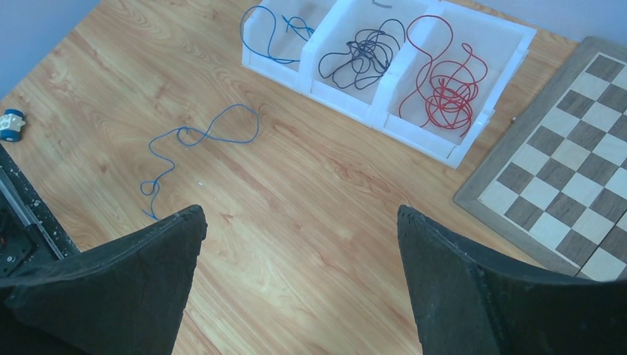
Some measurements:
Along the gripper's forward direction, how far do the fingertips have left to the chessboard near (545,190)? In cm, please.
14.0cm in the pointing direction.
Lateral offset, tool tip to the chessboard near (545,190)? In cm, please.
Maybe 27.9cm to the right.
